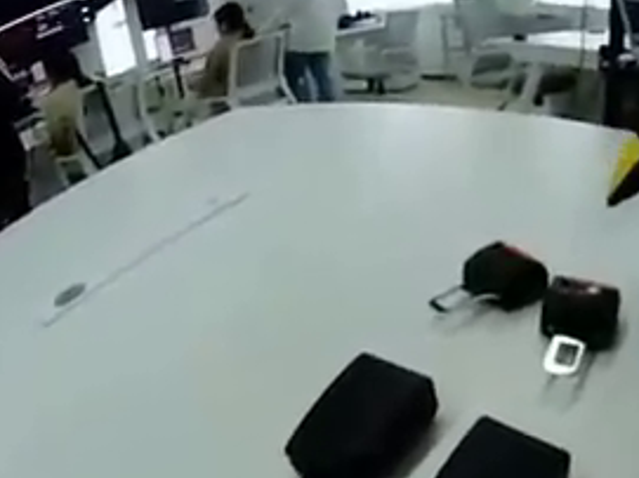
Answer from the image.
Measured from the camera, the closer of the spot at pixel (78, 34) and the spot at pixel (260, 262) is the spot at pixel (260, 262).
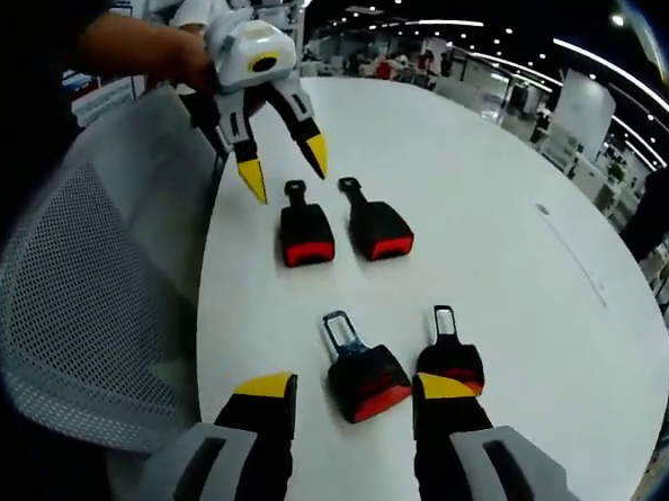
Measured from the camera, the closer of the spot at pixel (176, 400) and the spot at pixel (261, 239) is the spot at pixel (176, 400).
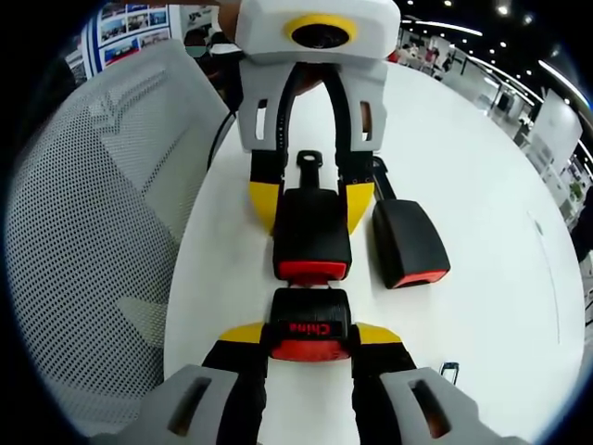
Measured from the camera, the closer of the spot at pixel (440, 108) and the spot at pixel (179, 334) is the spot at pixel (179, 334).
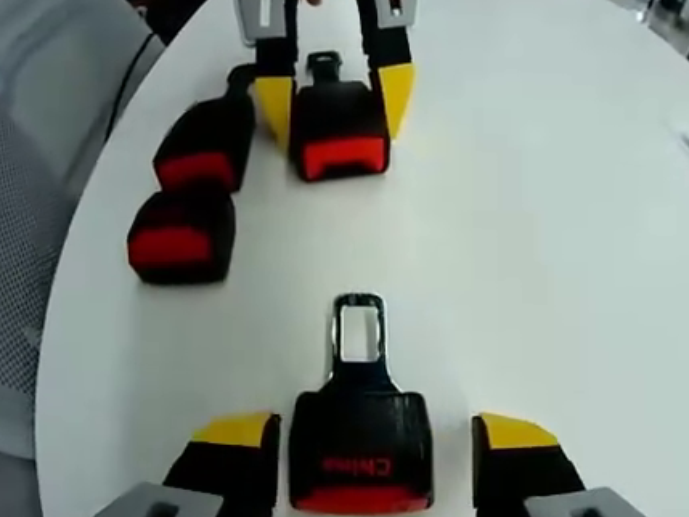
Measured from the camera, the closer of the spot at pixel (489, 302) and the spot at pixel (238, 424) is the spot at pixel (238, 424).
